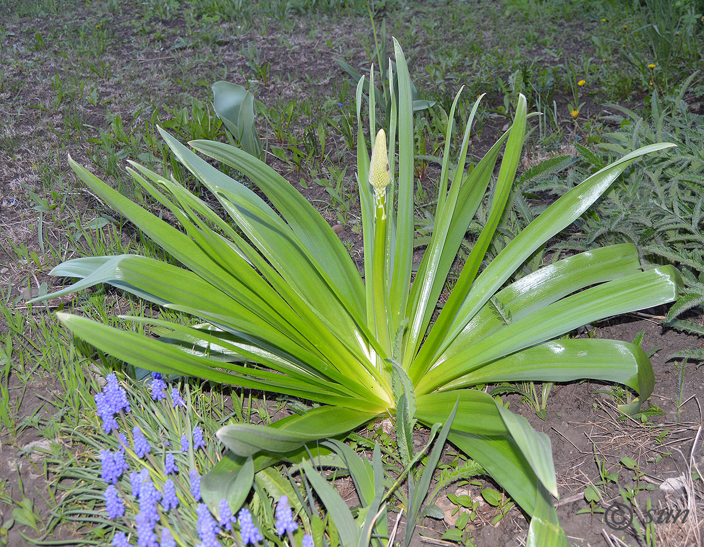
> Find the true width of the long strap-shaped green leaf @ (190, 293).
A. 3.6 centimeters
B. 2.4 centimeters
A
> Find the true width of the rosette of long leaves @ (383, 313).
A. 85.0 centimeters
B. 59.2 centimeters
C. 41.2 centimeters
B
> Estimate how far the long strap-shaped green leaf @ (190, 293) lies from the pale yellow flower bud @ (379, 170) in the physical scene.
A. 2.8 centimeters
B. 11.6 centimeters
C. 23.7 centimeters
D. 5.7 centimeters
C
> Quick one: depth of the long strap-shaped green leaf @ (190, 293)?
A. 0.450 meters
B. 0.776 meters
B
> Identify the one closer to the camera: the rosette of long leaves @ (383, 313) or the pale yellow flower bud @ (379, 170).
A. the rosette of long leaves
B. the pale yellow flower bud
B
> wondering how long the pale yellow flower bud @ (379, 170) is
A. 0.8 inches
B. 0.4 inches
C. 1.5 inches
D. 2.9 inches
D
